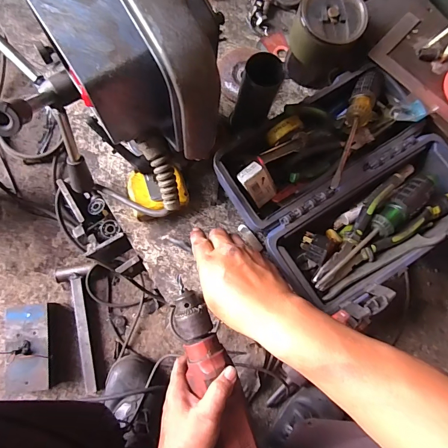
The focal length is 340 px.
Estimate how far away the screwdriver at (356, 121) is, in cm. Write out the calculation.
Edge pixels: (373, 68), (333, 190)
Real size across the view ≈ 15.6 cm
Apparent size = √((373 - 333)² + (190 - 68)²) = 128 px
Distance = focal length × real size / apparent size = 340 × 15.6 / 128 = 41.4 cm
